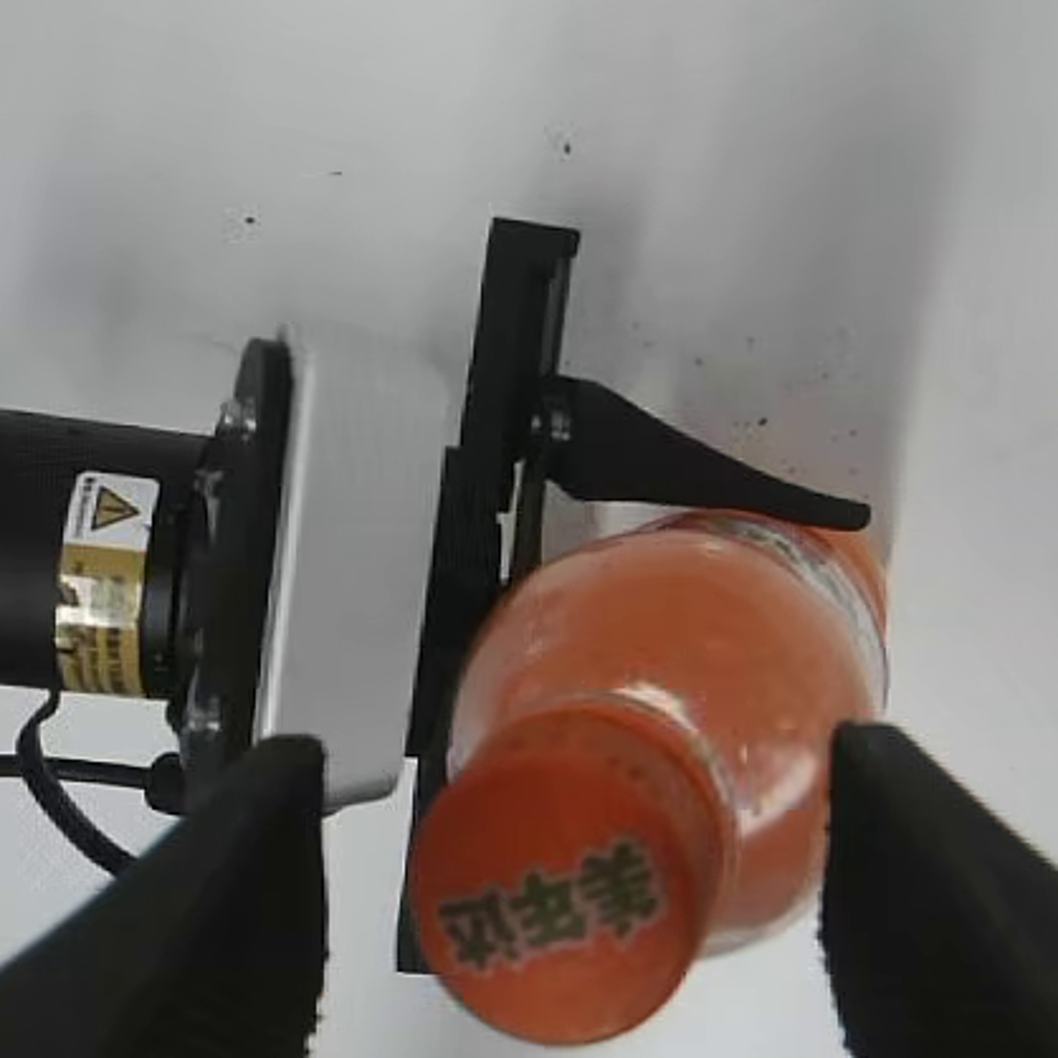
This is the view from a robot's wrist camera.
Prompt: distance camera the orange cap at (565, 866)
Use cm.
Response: Maybe 11.7 centimetres.

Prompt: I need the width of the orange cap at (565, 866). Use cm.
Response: About 3.1 centimetres.

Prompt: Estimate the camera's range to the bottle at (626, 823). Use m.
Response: The bottle at (626, 823) sits about 0.117 metres away.

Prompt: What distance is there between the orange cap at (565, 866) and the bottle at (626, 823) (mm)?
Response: Approximately 7 millimetres.

